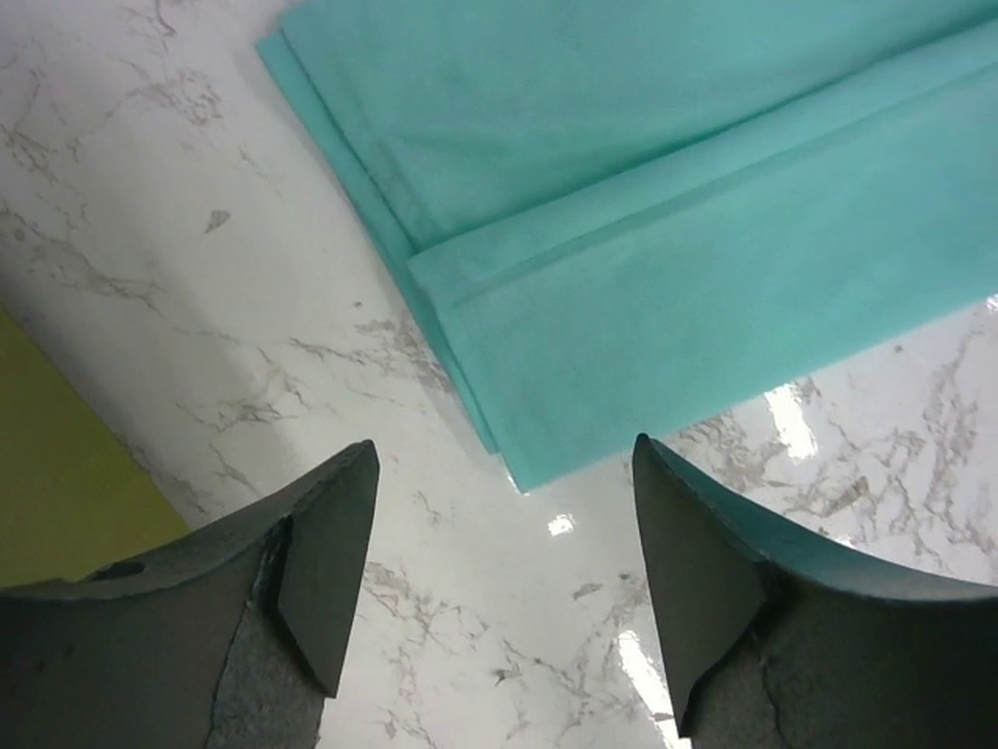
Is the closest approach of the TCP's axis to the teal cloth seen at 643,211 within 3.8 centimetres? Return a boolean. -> false
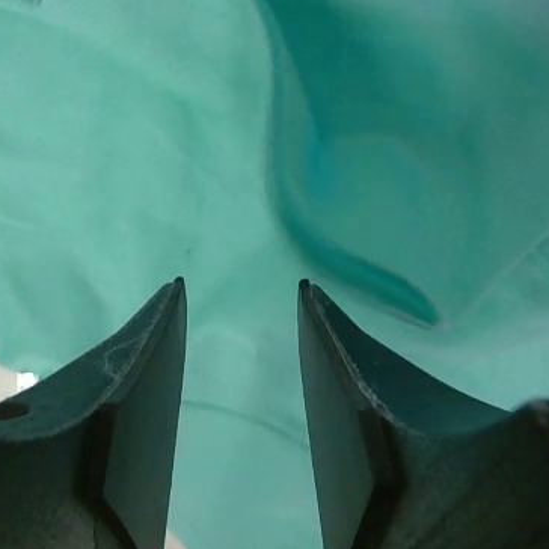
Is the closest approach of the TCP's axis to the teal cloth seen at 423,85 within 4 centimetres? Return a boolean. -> false
